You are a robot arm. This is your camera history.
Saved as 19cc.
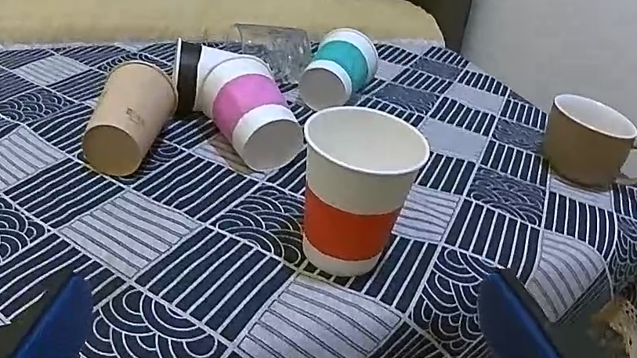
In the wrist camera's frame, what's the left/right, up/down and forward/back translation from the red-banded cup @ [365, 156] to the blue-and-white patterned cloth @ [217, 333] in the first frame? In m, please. left by 0.08 meters / down by 0.10 meters / back by 0.02 meters
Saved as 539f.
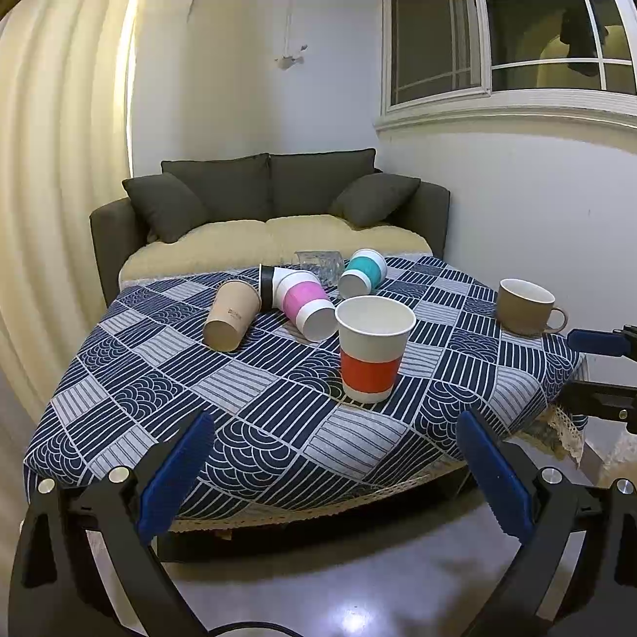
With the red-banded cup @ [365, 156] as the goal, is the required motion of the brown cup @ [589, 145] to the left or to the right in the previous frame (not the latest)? left
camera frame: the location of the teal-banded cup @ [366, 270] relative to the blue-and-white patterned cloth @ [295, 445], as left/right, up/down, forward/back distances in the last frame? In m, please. right by 0.09 meters / up by 0.20 meters / forward by 0.25 meters
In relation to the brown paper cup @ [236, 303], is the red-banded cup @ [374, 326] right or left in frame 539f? right
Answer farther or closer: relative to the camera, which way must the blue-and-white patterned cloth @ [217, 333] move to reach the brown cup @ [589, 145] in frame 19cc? farther
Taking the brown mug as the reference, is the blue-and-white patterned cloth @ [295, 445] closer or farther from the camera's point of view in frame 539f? closer
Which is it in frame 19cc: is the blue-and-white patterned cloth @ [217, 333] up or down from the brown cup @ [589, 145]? down
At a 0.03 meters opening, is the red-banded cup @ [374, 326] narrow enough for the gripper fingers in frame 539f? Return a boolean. false
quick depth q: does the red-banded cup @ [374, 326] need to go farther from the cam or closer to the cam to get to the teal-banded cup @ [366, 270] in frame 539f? farther
